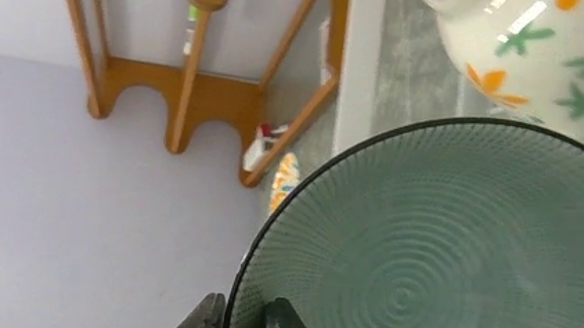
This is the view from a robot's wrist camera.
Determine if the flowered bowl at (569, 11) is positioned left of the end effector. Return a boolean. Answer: False
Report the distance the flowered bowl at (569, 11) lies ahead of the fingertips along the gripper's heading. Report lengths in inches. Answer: About 1.7 inches.
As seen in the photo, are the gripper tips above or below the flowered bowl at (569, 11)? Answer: Below.
